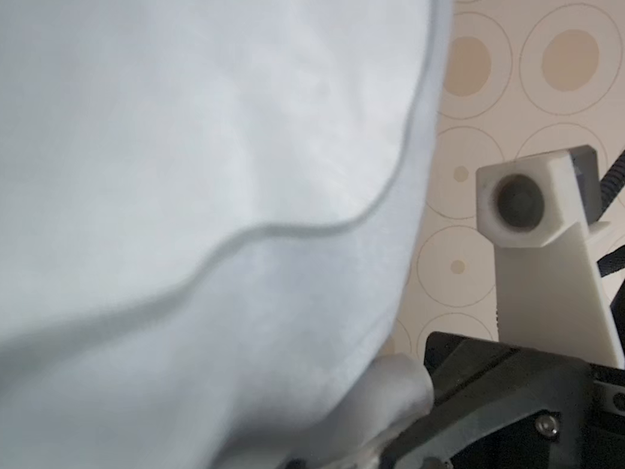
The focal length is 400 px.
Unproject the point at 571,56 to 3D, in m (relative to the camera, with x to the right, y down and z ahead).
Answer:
(0.274, -0.175, 0.396)

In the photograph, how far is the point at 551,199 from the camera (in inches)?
5.61

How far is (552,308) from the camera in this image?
0.511ft

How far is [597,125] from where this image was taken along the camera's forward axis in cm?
40.2

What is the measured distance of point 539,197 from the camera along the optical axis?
0.480 ft

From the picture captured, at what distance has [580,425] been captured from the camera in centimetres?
12.8

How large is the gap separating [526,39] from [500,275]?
1.138 ft

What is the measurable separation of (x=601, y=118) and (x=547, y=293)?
0.352m

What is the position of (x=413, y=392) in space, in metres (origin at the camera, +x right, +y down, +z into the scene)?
(0.032, 0.046, 0.121)

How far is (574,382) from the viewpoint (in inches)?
5.04

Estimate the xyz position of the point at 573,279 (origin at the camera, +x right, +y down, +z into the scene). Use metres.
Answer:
(0.105, 0.017, 0.148)

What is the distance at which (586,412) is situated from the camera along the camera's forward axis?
0.131 meters

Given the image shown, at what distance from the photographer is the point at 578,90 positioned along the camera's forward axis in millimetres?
400

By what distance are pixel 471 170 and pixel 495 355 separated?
34.1 centimetres

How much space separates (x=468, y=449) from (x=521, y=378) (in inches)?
1.36

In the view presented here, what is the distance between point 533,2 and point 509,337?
378 millimetres

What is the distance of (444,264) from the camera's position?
1.564 feet
